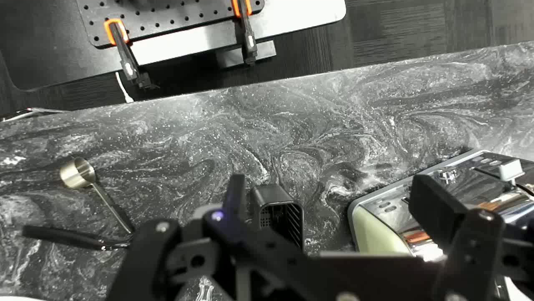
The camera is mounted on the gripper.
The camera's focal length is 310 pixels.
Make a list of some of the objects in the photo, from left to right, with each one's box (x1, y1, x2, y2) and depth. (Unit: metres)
1. black handled utensil: [22, 225, 131, 251], 0.471 m
2. metal coffee scoop: [60, 157, 134, 234], 0.424 m
3. black orange clamp: [104, 18, 157, 89], 0.506 m

